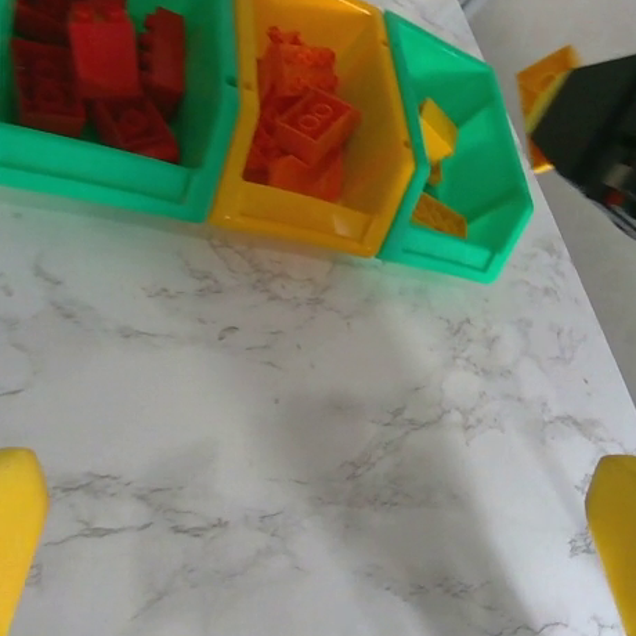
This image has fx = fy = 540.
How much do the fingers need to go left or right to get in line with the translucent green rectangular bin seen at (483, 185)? right: 13.3 cm
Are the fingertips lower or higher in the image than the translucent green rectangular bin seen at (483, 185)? lower
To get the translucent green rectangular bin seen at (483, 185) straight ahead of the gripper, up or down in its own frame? down
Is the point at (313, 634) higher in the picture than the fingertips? no
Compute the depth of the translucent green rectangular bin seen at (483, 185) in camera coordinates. about 44.0 cm
